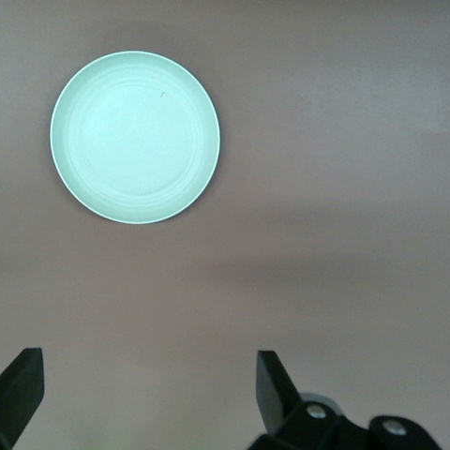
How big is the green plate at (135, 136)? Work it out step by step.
Physical size: about 22.9 cm
Edge pixels: (135, 51), (135, 223)
Apparent size = 223 - 51 = 172 px
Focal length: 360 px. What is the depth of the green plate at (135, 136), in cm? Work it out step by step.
Depth = focal length * physical size / apparent size = 360 * 22.9 / 172 = 47.9 cm
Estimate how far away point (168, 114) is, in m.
0.497
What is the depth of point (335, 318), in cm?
59.0
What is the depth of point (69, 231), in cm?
53.7
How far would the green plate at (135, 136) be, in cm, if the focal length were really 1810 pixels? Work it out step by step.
Depth = focal length * physical size / apparent size = 1810 * 22.9 / 172 = 241.0 cm
